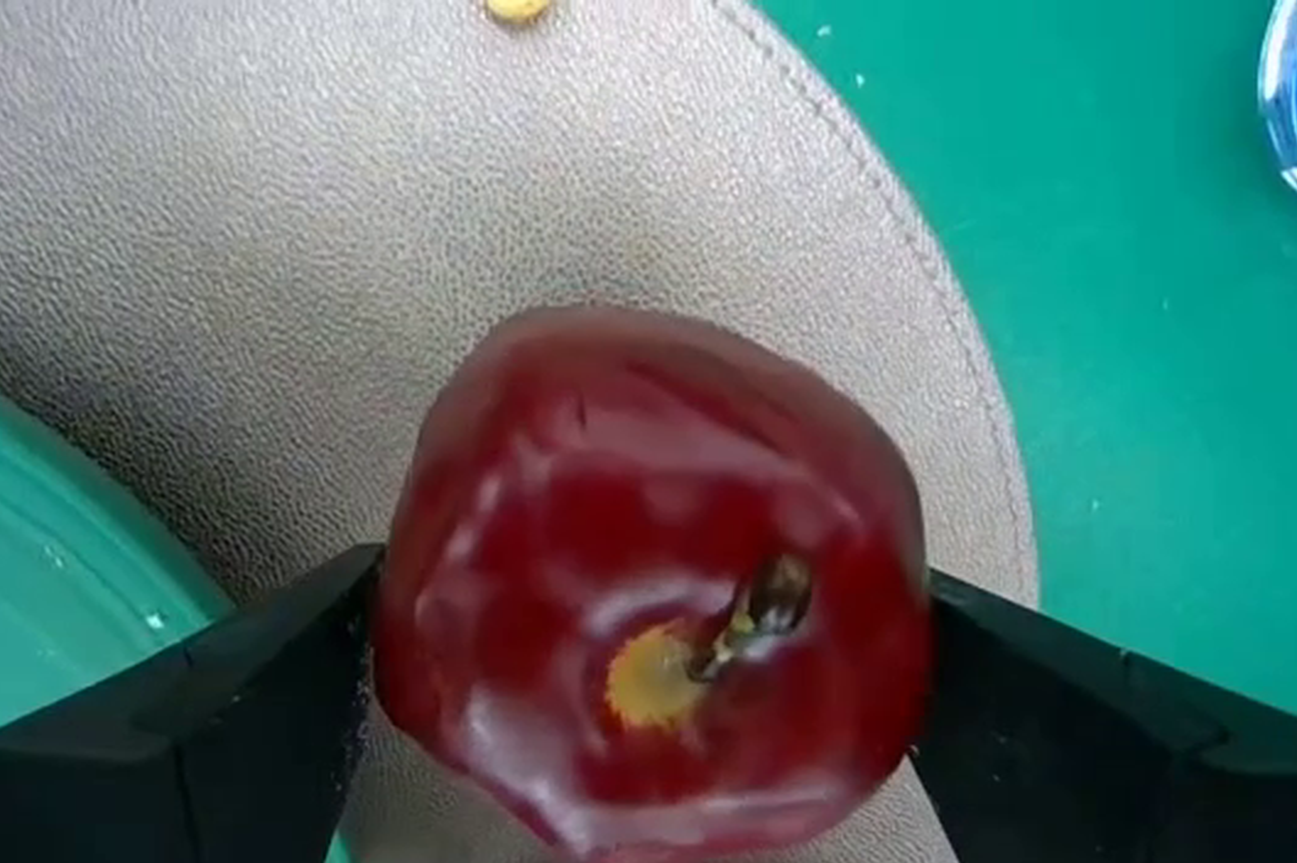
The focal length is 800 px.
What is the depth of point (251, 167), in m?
0.13
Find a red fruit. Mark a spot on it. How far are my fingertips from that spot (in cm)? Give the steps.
Where the fingertips would meet: pixel (635, 581), depth ≈ 10.9 cm
Red fruit: pixel (653, 621), depth ≈ 7.4 cm
Forward = object depth - fingertip depth = 7.4 - 10.9 = -3.5 cm
Right of the fingertips ≈ -0.2 cm
Down from the fingertips ≈ -0.2 cm
Straight-line distance = sqrt(forward^2 + right^2 + down^2) = sqrt((-3.5)^2 + (-0.2)^2 + (-0.2)^2) = 3.5 cm
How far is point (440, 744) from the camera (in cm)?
7.9
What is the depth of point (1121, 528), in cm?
15.2
